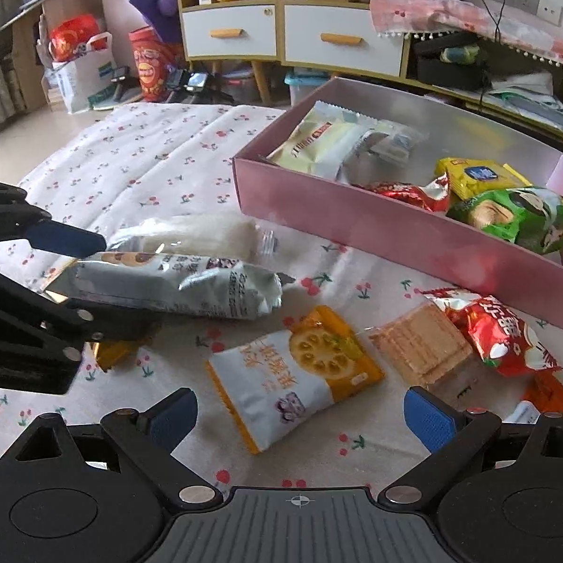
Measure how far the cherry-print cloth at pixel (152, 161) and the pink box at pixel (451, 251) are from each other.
27.6 cm
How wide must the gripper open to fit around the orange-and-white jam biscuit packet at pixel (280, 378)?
4.2 cm
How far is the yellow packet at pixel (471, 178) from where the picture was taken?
24.0 cm
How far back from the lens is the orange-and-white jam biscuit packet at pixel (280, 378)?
15.6 cm
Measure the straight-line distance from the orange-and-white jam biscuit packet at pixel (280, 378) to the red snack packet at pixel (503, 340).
10.9 cm
